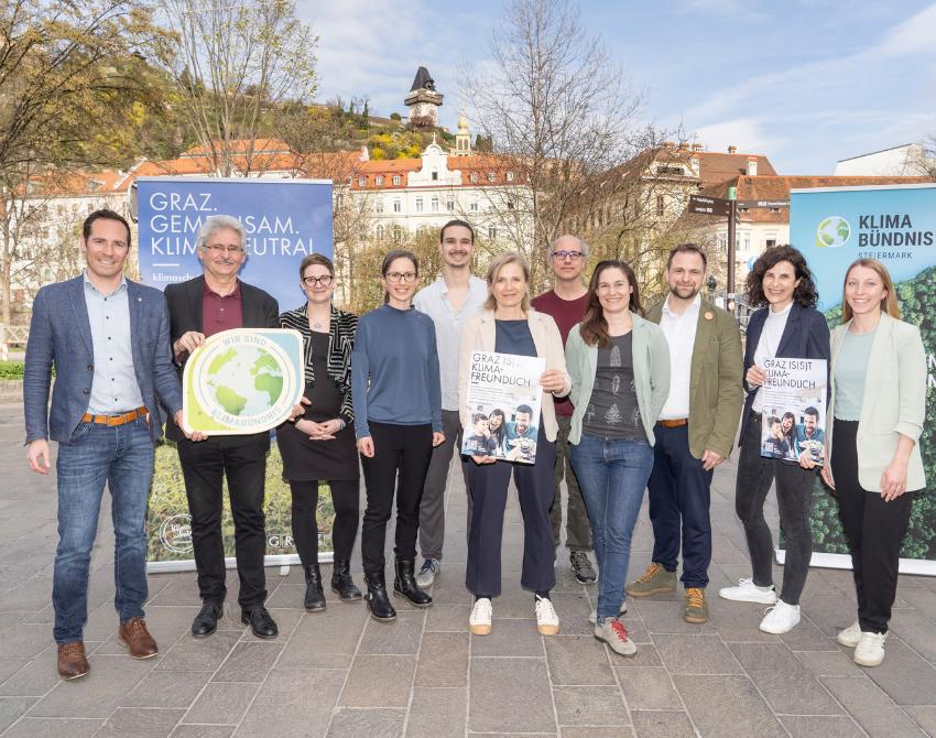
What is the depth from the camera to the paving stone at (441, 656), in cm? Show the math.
Opposite edges: (441, 632), (441, 687)
True span parallel to the image plane ≈ 28.3 cm
Span in pixels = 687 - 632 = 55 px
Focal length ≈ 710 px
Depth = focal length · true span / span in pixels = 710 · 28.3 / 55 = 365.3 cm
